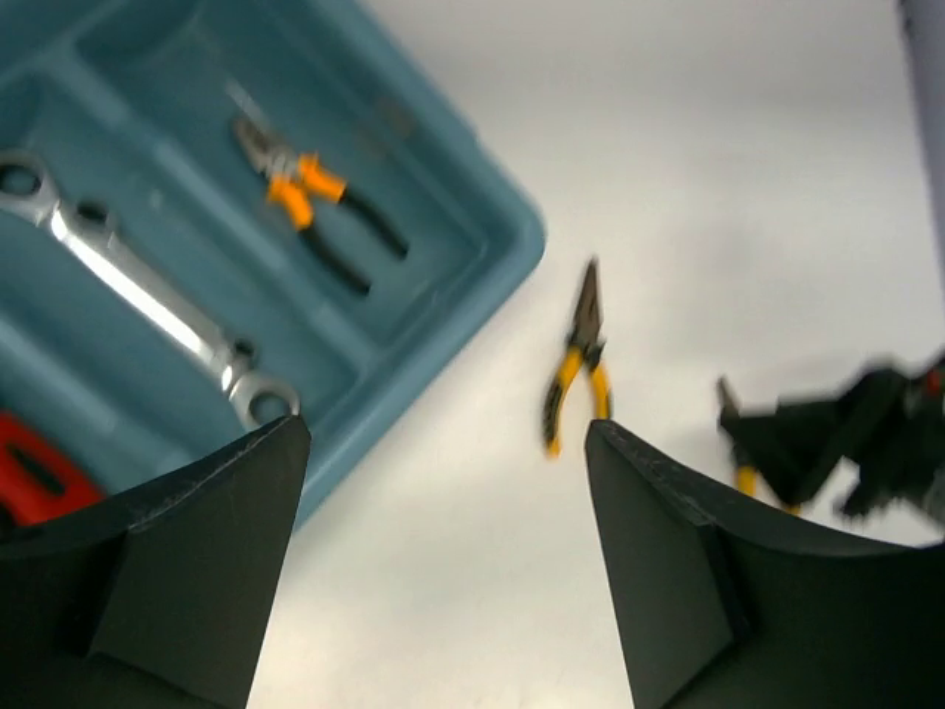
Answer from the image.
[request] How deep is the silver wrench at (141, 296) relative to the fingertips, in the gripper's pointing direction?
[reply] 17.3 cm
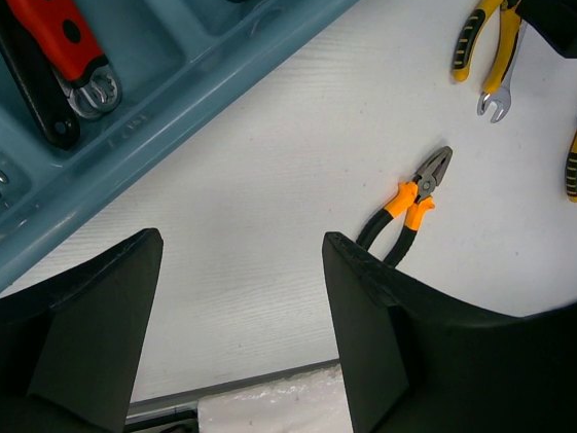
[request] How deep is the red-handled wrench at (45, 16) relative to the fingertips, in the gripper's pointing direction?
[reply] 13.6 cm
